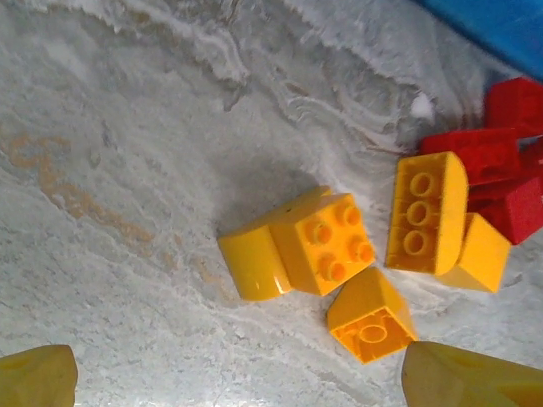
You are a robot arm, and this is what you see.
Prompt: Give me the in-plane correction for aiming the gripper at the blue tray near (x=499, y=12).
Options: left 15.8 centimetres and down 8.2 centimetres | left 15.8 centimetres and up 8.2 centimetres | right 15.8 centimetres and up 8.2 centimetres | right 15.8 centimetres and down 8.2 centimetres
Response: right 15.8 centimetres and up 8.2 centimetres

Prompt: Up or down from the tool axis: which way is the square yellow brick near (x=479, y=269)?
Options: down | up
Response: down

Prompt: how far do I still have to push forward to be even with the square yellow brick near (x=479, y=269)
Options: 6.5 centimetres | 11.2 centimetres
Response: 11.2 centimetres

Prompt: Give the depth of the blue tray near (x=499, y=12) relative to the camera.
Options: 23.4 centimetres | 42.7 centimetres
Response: 23.4 centimetres

